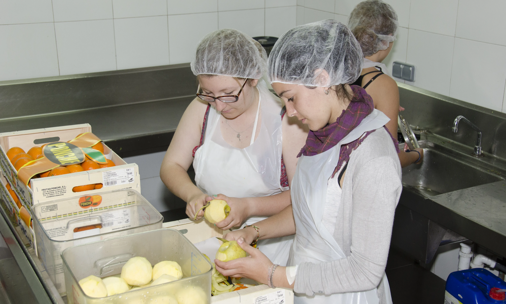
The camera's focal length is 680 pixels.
For the woman wearing glasses seen at <235, 138>, the width is 1.5 ft.
For the purple plaid scarf seen at <342, 129>, the width is 0.8 ft.
The eyeglasses seen at <220, 98> appears at a camera distance of 7.2 ft.
The physical length of the eyeglasses seen at <220, 98> comes to roughly 0.5 ft.
A ruler laid along the peeled fruit in tub seen at <167, 269> would read about 0.2 ft.
The peeled fruit in tub seen at <167, 269> appears at a camera distance of 5.5 ft.
